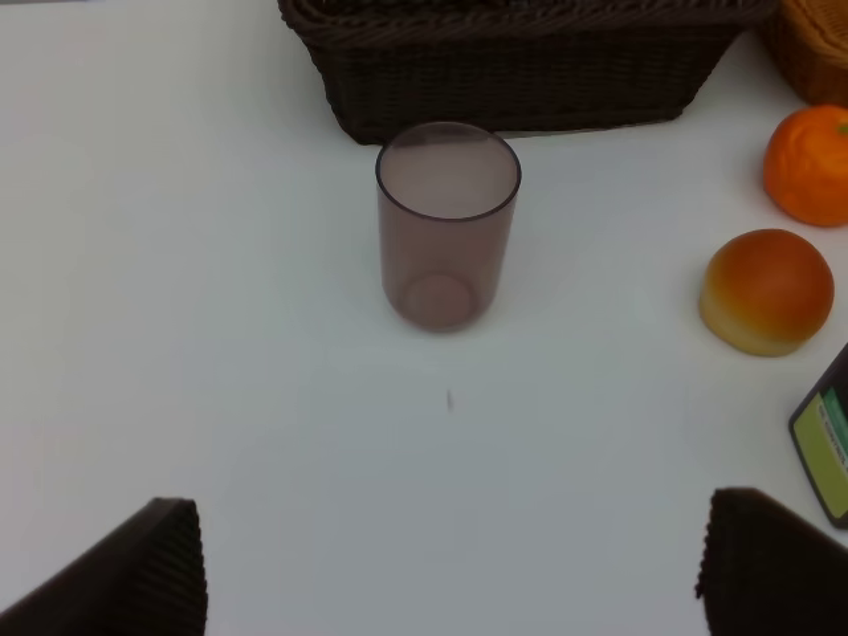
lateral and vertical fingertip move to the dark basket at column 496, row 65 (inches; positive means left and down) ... -1.5, -1.2
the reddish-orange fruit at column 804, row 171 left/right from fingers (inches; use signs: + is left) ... -8.5
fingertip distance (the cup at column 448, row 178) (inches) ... 11.6
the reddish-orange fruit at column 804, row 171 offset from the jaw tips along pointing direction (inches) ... 14.4
